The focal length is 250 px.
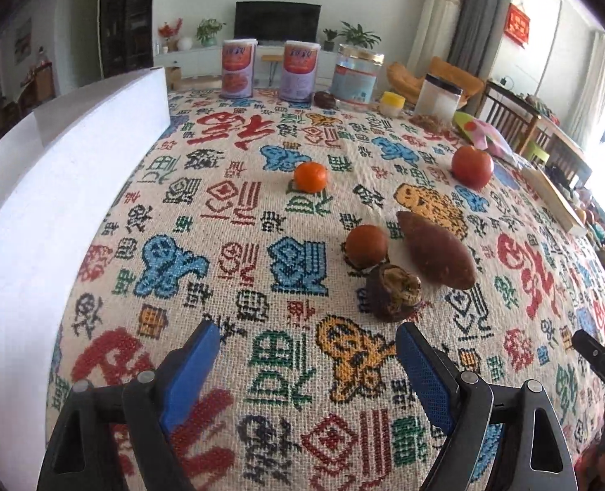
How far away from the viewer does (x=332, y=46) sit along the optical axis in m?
2.072

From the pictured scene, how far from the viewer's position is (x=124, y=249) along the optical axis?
17.7 cm

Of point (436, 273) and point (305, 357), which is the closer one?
point (305, 357)

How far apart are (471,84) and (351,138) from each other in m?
2.241

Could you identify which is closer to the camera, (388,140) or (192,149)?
(192,149)

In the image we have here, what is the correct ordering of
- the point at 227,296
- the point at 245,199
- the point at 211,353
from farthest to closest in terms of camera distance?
the point at 245,199 > the point at 227,296 > the point at 211,353

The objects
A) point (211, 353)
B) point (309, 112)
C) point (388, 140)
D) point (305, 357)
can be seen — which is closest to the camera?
point (211, 353)

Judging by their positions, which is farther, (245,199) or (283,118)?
(283,118)

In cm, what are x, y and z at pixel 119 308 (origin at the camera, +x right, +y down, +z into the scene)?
(-13.1, 4.3, 14.4)

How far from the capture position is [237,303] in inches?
6.39

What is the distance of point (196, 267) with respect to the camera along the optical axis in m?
0.176

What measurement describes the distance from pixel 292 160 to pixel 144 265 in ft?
0.631

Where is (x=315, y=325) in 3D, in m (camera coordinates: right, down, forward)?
(0.008, 0.051, 0.159)

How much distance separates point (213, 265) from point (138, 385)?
122 millimetres

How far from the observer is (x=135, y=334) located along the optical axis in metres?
0.135

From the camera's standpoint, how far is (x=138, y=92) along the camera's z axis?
0.690ft

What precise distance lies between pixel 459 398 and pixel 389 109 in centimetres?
51.4

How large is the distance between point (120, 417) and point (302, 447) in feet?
0.321

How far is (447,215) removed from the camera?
25.6 cm

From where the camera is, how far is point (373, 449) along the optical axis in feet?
0.354

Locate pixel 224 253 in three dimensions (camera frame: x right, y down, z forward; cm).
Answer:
(-5.9, 0.6, 18.7)

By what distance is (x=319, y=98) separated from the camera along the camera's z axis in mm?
414

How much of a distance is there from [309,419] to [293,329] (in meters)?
0.059
